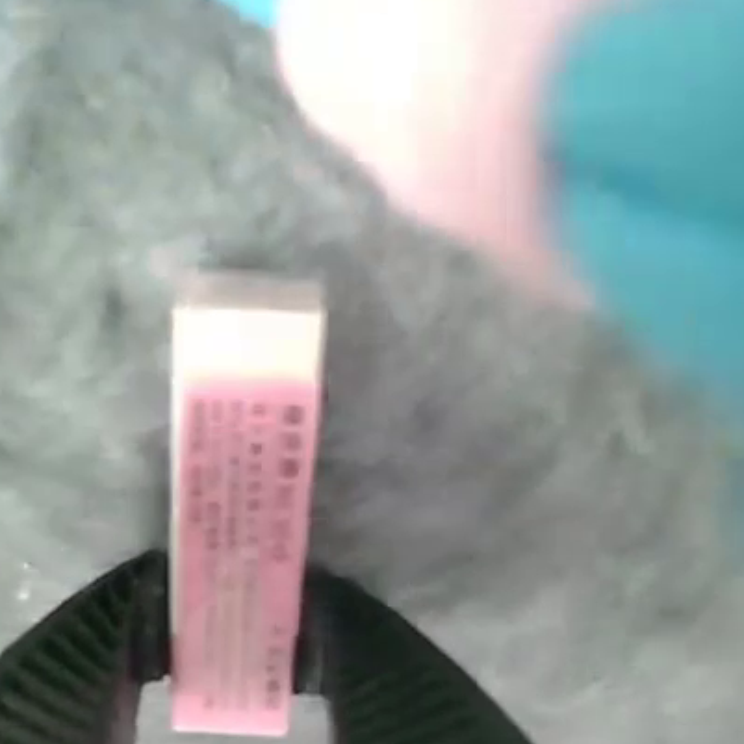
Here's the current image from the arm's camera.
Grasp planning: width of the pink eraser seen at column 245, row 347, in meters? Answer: 0.015 m
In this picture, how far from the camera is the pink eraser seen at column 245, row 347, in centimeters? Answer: 8.6 cm
